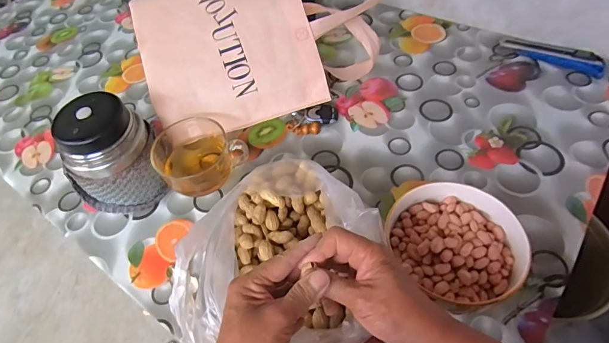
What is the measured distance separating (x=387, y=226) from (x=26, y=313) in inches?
35.21

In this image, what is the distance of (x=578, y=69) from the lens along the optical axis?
61.1cm

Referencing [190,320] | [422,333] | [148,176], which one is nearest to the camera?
[422,333]

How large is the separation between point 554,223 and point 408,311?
0.28 metres

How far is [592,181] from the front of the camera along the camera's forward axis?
0.52 meters

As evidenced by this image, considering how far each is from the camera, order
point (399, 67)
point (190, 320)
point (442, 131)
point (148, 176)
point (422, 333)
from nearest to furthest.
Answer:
point (422, 333) → point (190, 320) → point (148, 176) → point (442, 131) → point (399, 67)

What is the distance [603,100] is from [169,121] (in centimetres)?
61.9

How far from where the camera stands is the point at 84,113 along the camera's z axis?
45.4 cm

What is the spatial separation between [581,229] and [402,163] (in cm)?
21.5

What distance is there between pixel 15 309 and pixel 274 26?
0.89m

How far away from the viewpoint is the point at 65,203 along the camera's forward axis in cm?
56.1

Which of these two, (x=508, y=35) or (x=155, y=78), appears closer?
(x=155, y=78)

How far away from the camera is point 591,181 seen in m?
0.52

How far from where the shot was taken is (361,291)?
0.33 metres

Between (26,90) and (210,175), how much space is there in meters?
0.48

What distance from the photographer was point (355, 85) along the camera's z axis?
2.122 ft

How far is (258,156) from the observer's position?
58.8 cm

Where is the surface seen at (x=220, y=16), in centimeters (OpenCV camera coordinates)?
(-12.6, -23.1, 56.3)

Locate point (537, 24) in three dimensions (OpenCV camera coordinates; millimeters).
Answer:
(369, -236, 644)

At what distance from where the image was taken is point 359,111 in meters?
0.62

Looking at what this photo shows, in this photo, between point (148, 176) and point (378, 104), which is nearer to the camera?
point (148, 176)

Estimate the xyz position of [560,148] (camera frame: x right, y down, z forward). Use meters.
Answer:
(0.340, -0.032, 0.550)

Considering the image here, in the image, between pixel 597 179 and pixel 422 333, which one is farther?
pixel 597 179
